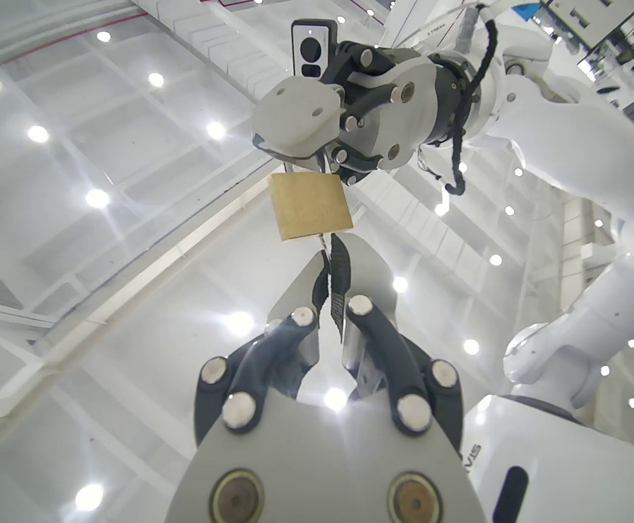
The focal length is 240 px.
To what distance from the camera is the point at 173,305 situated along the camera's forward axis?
2.635 metres

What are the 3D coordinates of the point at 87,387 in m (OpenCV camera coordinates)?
(-2.370, 1.417, 2.189)

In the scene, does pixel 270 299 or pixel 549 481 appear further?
pixel 270 299

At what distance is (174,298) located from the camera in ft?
8.727

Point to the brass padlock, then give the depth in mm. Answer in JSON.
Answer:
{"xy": [308, 204], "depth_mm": 138}

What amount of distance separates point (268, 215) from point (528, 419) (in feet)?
10.571

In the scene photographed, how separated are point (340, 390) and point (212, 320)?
66.83 inches

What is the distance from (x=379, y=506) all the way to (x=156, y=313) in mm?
3186

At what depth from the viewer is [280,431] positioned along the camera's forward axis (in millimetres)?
64

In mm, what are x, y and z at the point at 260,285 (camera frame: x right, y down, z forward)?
(-701, 430, 2891)

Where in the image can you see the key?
(323, 243)

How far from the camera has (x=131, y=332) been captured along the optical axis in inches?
96.37

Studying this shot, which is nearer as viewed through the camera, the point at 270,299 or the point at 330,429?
the point at 330,429

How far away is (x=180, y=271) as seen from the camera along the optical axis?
276.3 centimetres

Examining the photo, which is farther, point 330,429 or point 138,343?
point 138,343

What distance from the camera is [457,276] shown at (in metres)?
3.693

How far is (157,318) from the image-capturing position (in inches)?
100.67

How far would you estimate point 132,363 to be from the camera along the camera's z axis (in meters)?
2.353

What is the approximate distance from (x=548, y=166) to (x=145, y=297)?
3.258 meters
